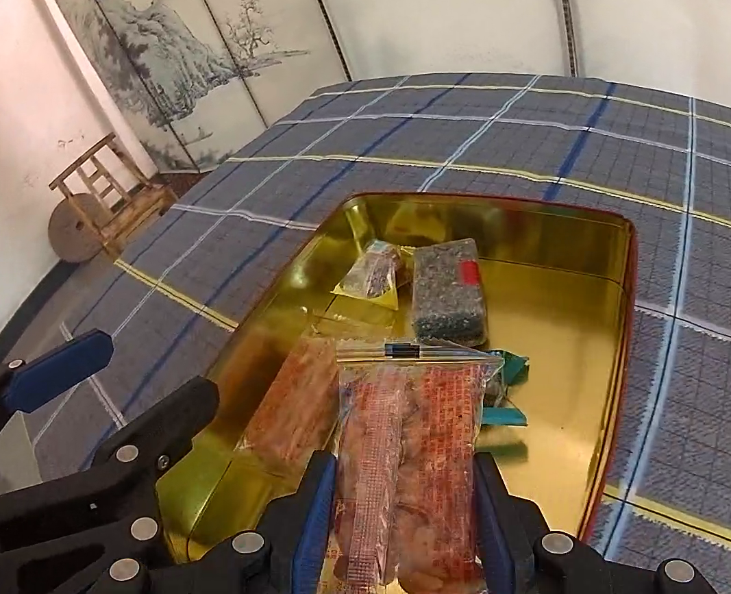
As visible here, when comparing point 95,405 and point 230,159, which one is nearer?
point 95,405

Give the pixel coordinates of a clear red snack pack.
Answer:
(289, 410)

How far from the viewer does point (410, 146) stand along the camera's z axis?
0.40 m

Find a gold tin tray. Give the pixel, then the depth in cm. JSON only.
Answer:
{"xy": [577, 328], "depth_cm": 19.7}

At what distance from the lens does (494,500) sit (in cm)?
8.4

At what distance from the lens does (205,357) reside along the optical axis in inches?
10.82

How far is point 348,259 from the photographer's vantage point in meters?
0.26

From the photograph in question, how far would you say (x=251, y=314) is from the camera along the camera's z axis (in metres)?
0.21

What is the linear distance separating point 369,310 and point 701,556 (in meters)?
0.21

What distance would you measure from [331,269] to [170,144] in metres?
1.68

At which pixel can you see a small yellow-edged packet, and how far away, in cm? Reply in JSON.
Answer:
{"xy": [375, 277], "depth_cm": 24.3}

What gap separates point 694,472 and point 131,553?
197 mm

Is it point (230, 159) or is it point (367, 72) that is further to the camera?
point (367, 72)

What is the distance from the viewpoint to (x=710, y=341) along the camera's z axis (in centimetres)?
16.2

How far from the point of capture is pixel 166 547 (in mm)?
77

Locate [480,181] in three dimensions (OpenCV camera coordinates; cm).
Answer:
(8.9, -9.4, 31.8)

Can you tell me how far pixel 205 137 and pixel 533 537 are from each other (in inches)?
64.28

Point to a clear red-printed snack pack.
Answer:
[409,499]

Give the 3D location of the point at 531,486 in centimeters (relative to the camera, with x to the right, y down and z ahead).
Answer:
(6.9, 7.7, 15.3)

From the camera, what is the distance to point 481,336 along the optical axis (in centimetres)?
20.1

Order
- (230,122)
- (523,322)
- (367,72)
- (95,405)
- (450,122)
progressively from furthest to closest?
(230,122) → (367,72) → (450,122) → (95,405) → (523,322)

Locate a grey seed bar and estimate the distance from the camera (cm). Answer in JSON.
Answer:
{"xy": [447, 290], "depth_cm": 20.7}
